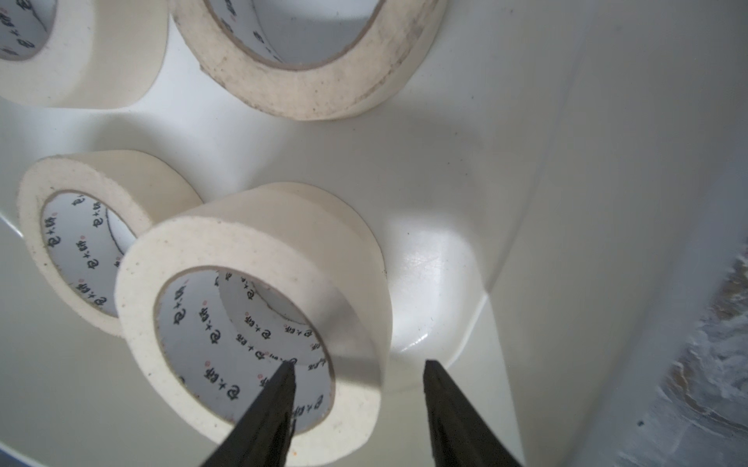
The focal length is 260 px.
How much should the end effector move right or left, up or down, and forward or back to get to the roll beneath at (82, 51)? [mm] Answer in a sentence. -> The fingertips will meet the roll beneath at (82, 51) after a gripper-frame move of 127 millimeters left, 102 millimeters up and 75 millimeters forward.
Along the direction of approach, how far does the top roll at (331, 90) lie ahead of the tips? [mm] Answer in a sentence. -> The fingertips would come level with the top roll at (331, 90) after a forward move of 48 millimeters.
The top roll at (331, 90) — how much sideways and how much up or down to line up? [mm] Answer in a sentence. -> The end effector points straight at the top roll at (331, 90) after shifting 13 millimeters left and 87 millimeters up.
